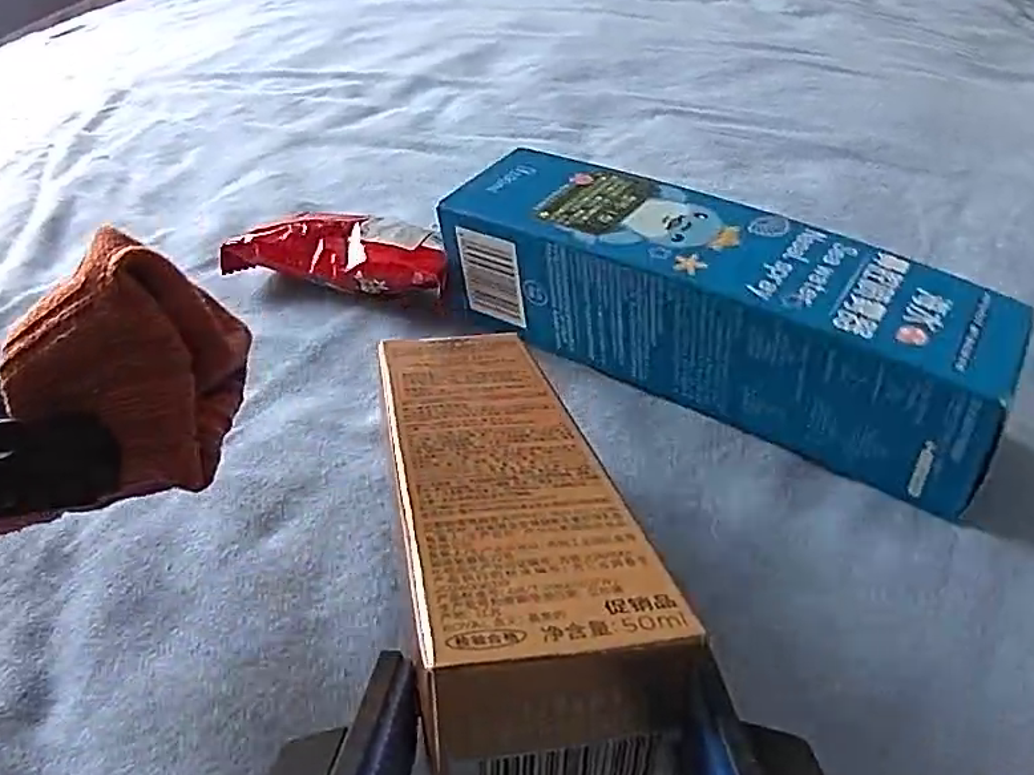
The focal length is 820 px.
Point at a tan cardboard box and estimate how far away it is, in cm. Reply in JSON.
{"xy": [556, 638], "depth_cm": 10.1}
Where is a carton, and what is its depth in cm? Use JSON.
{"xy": [822, 344], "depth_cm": 19.2}
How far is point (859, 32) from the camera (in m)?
0.590
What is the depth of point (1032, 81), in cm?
50.8
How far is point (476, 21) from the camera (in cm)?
65.5
